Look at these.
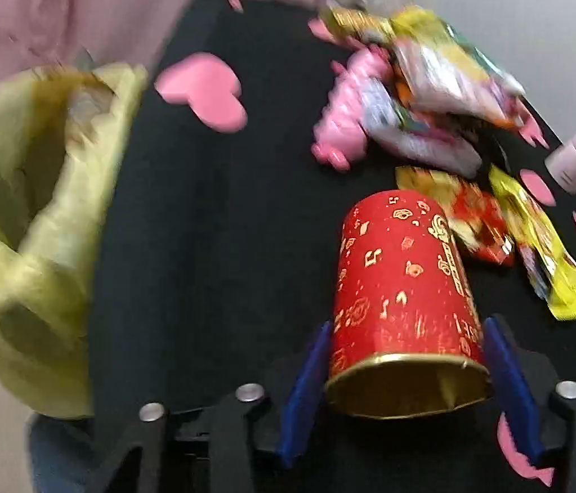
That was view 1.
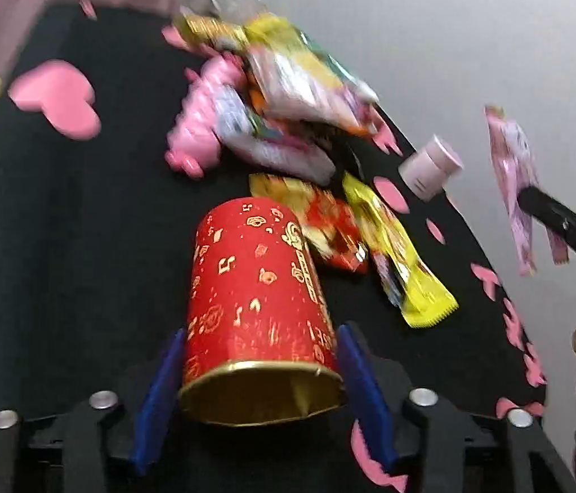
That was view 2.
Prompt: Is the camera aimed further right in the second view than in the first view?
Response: yes

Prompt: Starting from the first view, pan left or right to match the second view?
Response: right

